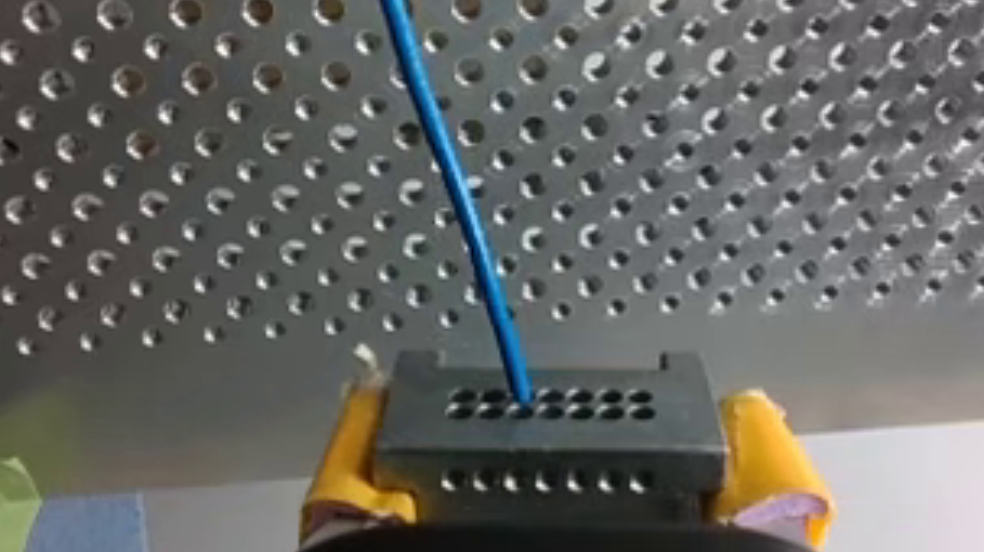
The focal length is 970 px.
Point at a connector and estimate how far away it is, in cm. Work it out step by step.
Pixel: (540, 420)
Endpoints: (378, 436), (719, 440)
Size in the image = √((719 - 378)² + (440 - 436)²) = 341 px
True size ≈ 4.1 cm
Depth = focal length × true size / size in the image = 970 × 4.1 / 341 = 11.7 cm
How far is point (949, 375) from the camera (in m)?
0.393
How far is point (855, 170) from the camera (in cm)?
33.8
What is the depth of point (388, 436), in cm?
11.7
